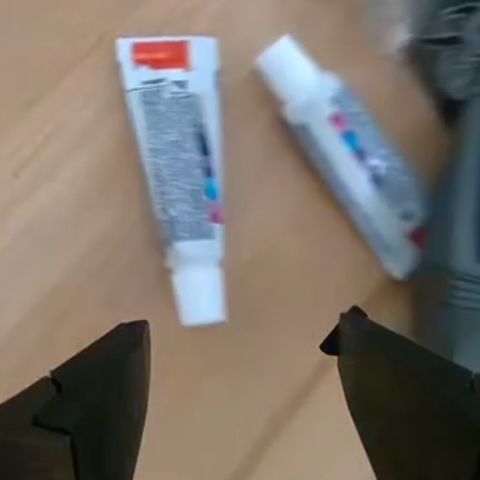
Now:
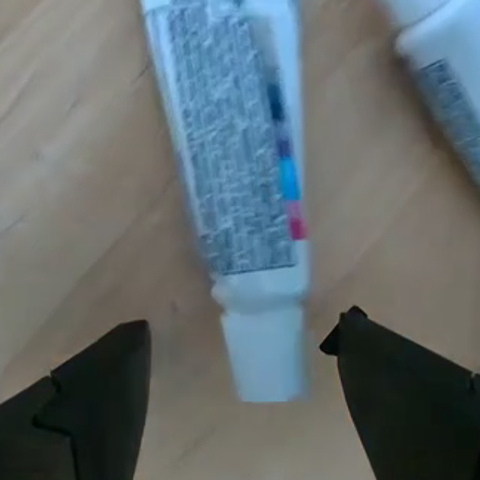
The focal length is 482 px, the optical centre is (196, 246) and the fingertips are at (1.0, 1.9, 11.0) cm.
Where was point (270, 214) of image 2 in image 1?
[199, 207]
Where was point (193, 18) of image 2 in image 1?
[154, 95]
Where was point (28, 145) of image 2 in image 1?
[48, 169]
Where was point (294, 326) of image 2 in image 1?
[216, 279]
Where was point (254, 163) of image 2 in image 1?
[190, 178]
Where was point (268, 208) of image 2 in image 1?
[198, 204]
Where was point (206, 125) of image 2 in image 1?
[162, 156]
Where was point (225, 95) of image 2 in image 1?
[174, 139]
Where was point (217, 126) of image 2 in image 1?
[169, 157]
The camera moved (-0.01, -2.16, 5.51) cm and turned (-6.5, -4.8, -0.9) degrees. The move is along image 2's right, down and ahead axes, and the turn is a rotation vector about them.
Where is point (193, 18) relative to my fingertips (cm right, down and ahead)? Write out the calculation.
Match in image 1: (154, 95)
Lens distortion: small, but the shift is too small to rely on once the turn is undone
Depth ≈ 9.0 cm
Right of the camera = (x − centre x) × depth / focal length = (193 − 196) × 9.0 / 482 = -0.1 cm
Down from the camera = (y − centre y) × depth / focal length = (18 − 246) × 9.0 / 482 = -4.3 cm
Offset = (right, down, depth) − fingertips = (-0.1, -4.3, 9.0) − (1.0, 1.9, 11.0) = (-1.1, -6.2, -2.0) cm
If I closed now, would that point be between the fingertips? no
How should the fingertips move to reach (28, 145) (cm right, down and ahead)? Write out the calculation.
Match in image 1: (48, 169)
Lens distortion: small
Corrected for the turn = (48, 169) rotated by (6.5, 4.8, 0.9) degrees = (90, 112)
Disparity in x = 90 − 28 = 62 px
Pixels from centre = 90 − 196 = -106 px
Depth = (focal length × move right − pixels from centre × move ahead) / disparity = (482 × (-0.01) − (-106) × 5.51) / 62 = (-4.82 − (-584.06)) / 62 = 579.24 / 62 = 9.3 cm
Right of the camera = (x − centre x) × depth / focal length = (28 − 196) × 9.3 / 482 = -3.2 cm
Down from the camera = (y − centre y) × depth / focal length = (145 − 246) × 9.3 / 482 = -1.9 cm
Offset = (right, down, depth) − fingertips = (-3.2, -1.9, 9.3) − (1.0, 1.9, 11.0) = (-4.2, -3.8, -1.7) cm
If I closed now, would that point be between the fingertips? no
